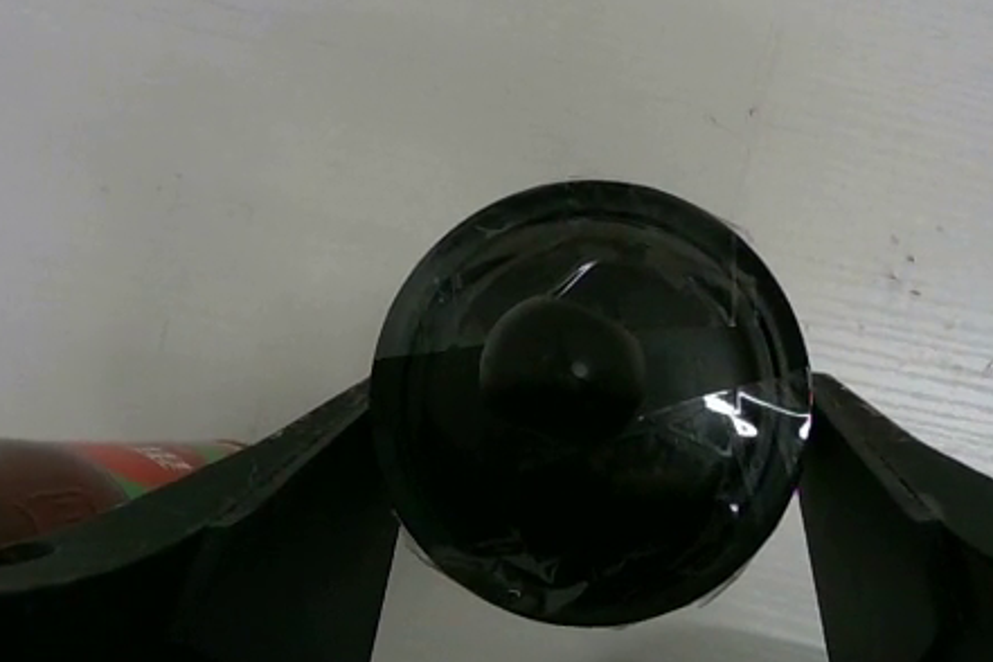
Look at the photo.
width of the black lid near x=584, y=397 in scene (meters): 0.061
